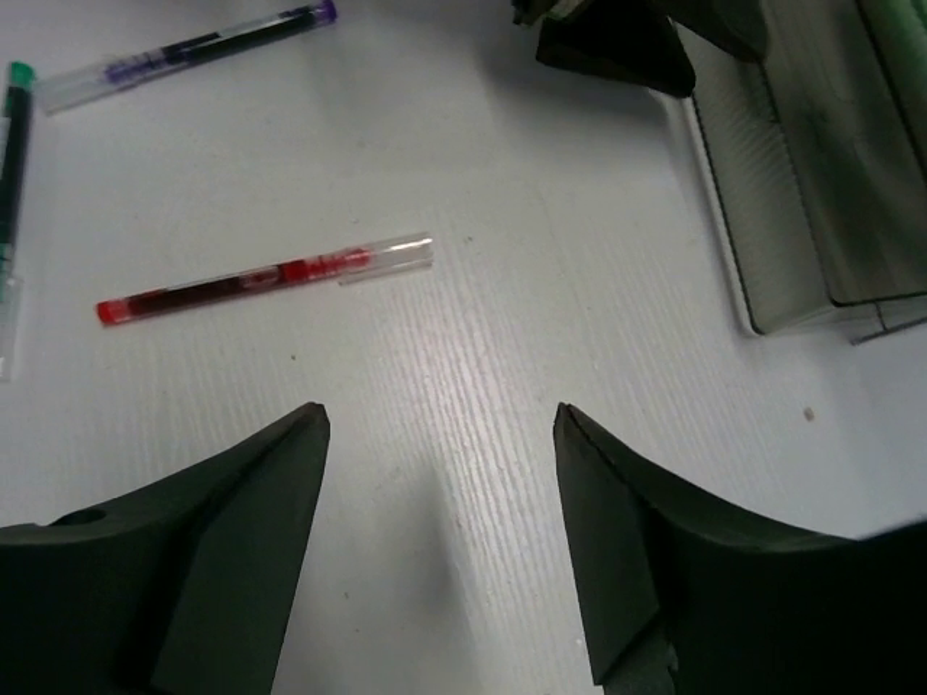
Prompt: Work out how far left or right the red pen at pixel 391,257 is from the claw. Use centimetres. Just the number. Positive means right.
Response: -3

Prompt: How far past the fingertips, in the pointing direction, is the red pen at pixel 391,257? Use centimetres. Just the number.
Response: 12

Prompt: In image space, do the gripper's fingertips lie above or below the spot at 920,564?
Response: above

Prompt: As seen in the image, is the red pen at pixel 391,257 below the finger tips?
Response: no

